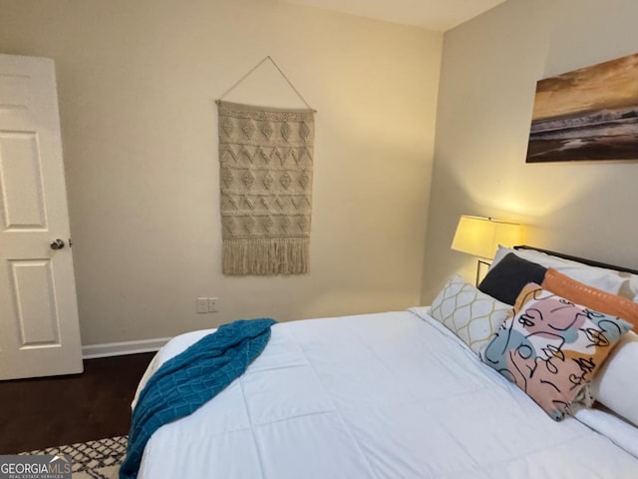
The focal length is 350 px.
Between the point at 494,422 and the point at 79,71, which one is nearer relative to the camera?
the point at 494,422

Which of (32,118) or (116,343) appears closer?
(32,118)

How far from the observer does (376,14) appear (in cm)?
276

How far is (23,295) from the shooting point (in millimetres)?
2314

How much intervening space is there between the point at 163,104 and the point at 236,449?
7.68ft

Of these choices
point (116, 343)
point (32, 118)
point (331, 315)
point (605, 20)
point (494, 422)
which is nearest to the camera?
point (494, 422)

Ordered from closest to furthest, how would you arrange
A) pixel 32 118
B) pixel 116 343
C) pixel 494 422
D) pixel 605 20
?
pixel 494 422
pixel 605 20
pixel 32 118
pixel 116 343

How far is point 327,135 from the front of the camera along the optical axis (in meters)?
2.91

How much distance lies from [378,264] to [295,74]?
69.5 inches

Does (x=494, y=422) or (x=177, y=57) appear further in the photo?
(x=177, y=57)

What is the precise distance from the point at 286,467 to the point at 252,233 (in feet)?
6.63

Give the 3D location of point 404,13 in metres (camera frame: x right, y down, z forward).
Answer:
(0.66, -1.74, 2.72)

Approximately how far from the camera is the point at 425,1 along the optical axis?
2512 mm

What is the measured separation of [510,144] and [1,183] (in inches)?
129

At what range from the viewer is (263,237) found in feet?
9.41

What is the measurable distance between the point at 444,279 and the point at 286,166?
1.68m

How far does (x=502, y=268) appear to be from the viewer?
188 centimetres

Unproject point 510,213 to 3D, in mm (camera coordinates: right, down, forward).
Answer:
(1320, -182, 2432)

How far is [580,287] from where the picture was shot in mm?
1514

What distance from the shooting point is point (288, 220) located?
291cm

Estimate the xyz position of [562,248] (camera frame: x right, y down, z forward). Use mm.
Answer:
(1430, 56, 2074)

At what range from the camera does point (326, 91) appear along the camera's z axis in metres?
2.84

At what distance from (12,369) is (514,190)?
3.57m
